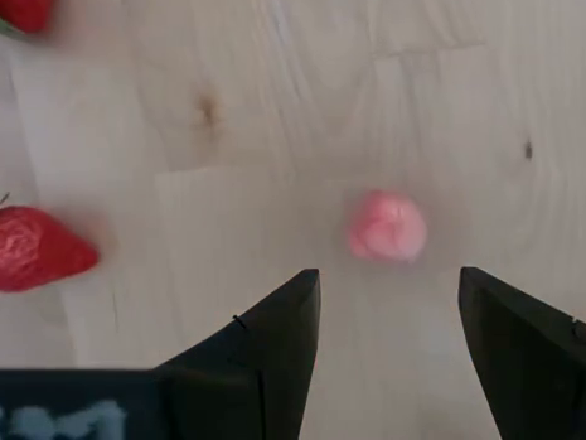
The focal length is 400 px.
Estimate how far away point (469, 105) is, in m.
0.17
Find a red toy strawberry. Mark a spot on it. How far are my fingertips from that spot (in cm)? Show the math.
Where the fingertips would meet: pixel (388, 282), depth ≈ 10.9 cm
Red toy strawberry: pixel (15, 251), depth ≈ 13.8 cm
Ahead = object depth - fingertip depth = 13.8 - 10.9 = 2.9 cm
Right of the fingertips ≈ -12.6 cm
Down from the fingertips ≈ -0.5 cm
Distance = sqrt(ahead^2 + right^2 + down^2) = sqrt(2.9^2 + (-12.6)^2 + (-0.5)^2) = 12.9 cm
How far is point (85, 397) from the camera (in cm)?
3.4
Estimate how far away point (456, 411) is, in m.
0.18
